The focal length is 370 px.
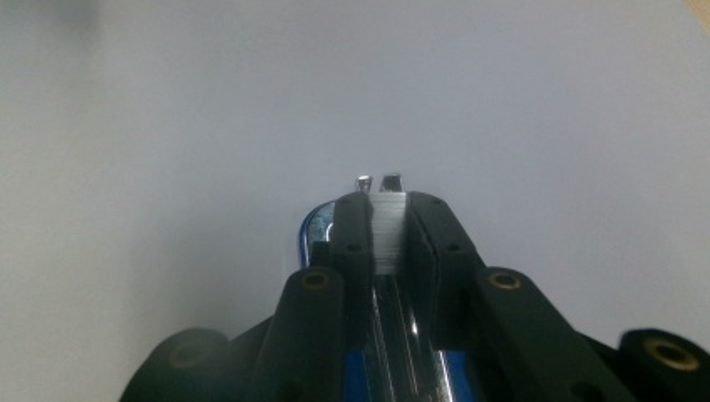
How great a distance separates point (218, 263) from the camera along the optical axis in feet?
0.47

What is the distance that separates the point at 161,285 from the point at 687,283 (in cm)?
21.0

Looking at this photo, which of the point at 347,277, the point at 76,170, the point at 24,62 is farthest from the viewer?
the point at 24,62

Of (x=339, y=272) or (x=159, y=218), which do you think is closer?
(x=339, y=272)

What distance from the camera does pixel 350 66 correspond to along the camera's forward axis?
0.19 meters

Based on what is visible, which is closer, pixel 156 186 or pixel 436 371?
pixel 436 371

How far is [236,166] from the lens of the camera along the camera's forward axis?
0.16 meters

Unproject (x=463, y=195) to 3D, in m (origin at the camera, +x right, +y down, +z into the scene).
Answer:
(0.048, -0.002, 0.160)

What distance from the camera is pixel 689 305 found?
0.471 feet

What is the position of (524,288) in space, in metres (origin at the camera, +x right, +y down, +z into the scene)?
(0.031, 0.016, 0.066)

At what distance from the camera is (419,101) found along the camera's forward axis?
0.18m

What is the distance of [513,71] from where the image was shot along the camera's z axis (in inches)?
7.46

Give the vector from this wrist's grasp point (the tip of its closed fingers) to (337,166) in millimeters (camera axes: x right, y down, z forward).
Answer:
(-16, -22, 50)

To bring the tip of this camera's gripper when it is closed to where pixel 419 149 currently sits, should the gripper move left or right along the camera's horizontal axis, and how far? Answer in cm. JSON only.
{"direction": "right", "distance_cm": 2.1}

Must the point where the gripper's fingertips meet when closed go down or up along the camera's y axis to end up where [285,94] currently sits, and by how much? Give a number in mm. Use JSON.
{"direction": "up", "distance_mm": 58}

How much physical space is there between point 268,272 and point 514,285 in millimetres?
100

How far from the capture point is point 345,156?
0.17m

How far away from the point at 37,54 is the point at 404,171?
0.19 m

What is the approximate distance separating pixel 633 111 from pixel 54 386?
27.3 cm

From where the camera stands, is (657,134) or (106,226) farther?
(657,134)

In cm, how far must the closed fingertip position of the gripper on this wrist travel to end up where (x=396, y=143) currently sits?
6.6

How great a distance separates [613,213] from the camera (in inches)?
6.25

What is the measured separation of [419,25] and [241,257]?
154mm

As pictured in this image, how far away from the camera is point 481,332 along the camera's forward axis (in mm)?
64

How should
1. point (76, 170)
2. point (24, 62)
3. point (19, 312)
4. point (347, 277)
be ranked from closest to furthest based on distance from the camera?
point (347, 277) → point (19, 312) → point (76, 170) → point (24, 62)

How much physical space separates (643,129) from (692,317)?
0.291 feet

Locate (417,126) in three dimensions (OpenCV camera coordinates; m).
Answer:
(0.030, -0.035, 0.173)
